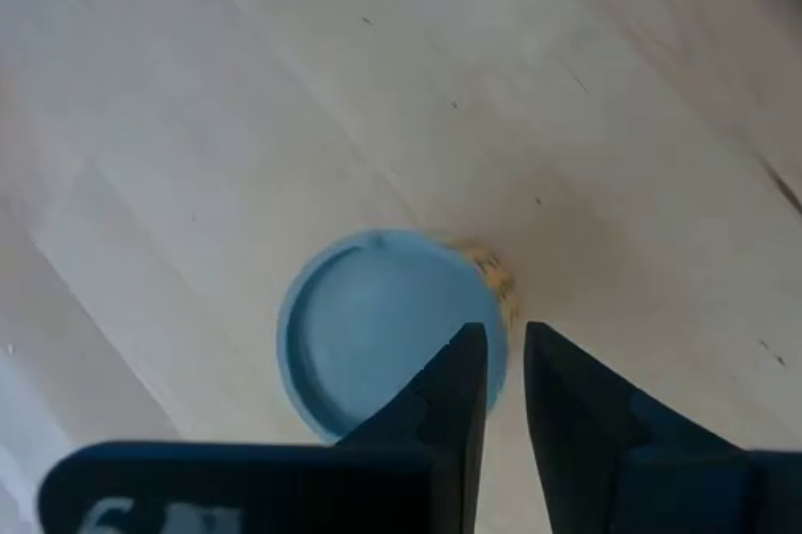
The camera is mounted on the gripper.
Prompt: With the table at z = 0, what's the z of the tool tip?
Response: Approx. 8.0 centimetres.

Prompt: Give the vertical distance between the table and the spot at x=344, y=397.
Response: Approx. 4.9 centimetres.

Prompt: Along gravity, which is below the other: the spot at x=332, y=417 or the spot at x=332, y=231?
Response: The spot at x=332, y=231.

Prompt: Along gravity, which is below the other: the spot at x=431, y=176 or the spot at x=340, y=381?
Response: The spot at x=431, y=176.

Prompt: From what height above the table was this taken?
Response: Approx. 18.9 centimetres.

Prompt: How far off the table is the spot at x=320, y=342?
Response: Approx. 4.9 centimetres.

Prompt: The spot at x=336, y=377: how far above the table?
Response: Approx. 4.9 centimetres.

